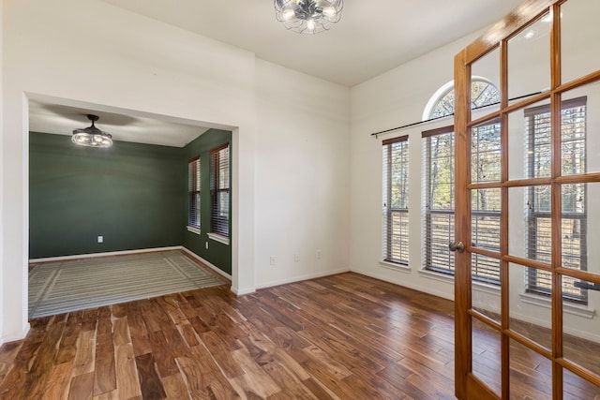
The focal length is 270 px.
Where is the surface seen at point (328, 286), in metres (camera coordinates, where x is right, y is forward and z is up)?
(0.40, 3.85, -1.22)

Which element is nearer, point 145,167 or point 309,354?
point 309,354

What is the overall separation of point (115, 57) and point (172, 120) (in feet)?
2.43

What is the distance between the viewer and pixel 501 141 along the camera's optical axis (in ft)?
4.72

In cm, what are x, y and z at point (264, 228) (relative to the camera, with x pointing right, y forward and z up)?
(-49, 379, -39)

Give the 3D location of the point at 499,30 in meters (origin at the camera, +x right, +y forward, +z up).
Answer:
(1.04, 1.43, 0.89)

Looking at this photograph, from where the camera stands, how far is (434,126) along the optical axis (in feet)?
11.2

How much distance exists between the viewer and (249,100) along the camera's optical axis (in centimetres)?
354

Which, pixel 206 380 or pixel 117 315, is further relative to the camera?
pixel 117 315

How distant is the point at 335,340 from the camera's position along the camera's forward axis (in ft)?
7.73

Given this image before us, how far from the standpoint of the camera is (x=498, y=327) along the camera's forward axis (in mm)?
1394

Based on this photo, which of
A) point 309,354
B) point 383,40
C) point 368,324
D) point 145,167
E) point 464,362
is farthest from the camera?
point 145,167

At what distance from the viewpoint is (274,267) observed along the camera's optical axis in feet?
12.7

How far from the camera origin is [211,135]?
16.9 feet

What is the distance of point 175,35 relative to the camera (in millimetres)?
3021

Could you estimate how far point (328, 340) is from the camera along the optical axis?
7.73ft

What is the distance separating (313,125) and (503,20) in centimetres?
298

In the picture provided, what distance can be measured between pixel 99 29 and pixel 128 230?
15.7ft

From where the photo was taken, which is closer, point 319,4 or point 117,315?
point 319,4

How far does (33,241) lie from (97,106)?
467cm

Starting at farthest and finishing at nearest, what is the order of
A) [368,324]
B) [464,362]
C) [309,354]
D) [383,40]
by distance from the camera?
[383,40], [368,324], [309,354], [464,362]

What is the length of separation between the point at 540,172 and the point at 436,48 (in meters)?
2.87

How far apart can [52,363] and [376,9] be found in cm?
407
